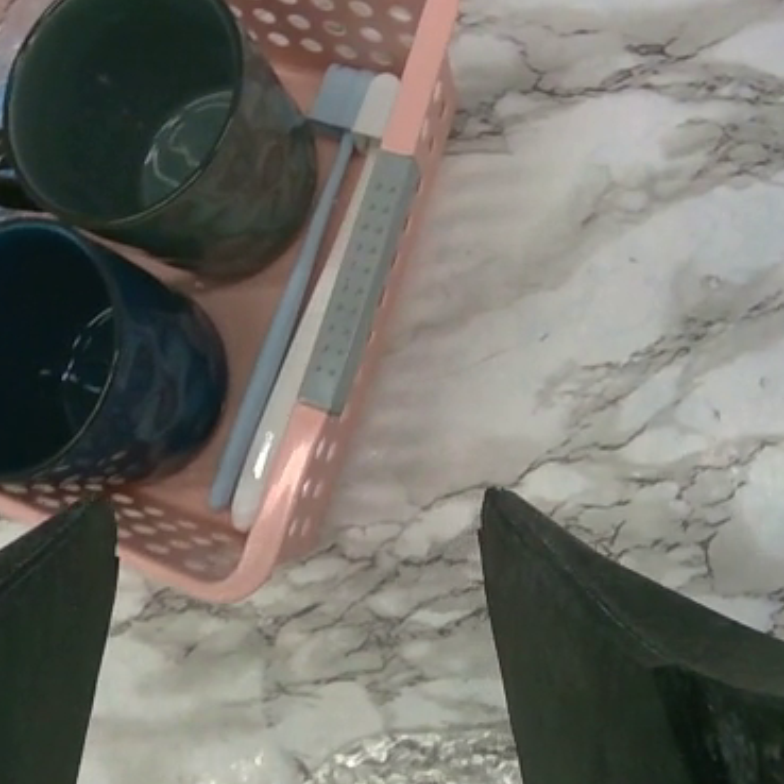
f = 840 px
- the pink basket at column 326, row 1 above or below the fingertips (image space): above
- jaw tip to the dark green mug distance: 0.24 m
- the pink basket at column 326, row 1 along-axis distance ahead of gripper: 0.22 m
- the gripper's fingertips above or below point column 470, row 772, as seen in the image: above
